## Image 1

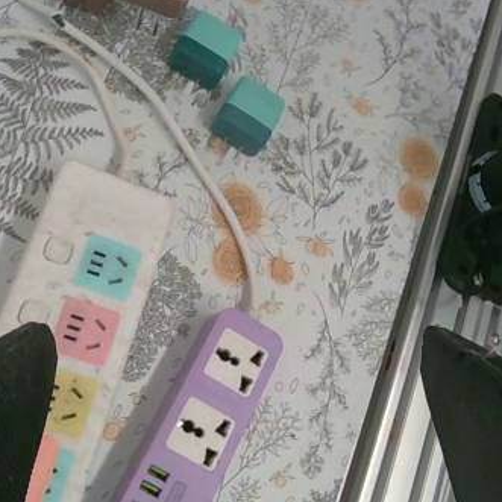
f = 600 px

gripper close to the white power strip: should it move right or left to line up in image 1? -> Left.
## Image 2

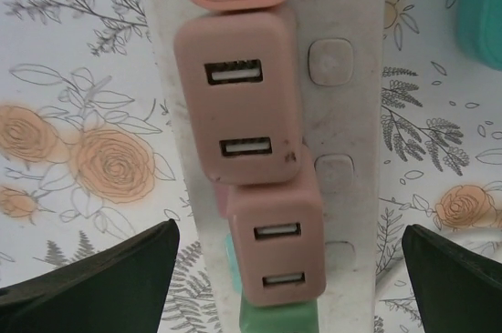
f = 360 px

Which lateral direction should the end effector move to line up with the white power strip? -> Right.
